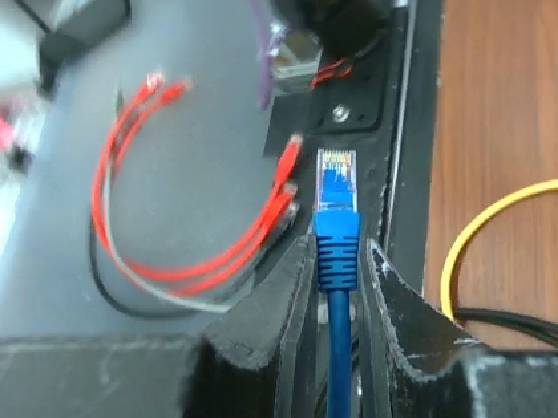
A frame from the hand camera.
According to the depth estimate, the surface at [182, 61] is 24.2 inches from the camera.
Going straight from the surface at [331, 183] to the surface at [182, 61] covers 19.9 inches.
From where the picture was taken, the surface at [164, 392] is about 1.3 inches away.
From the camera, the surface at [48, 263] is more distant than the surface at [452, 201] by 9.1 inches.
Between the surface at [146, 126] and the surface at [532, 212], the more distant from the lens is the surface at [146, 126].
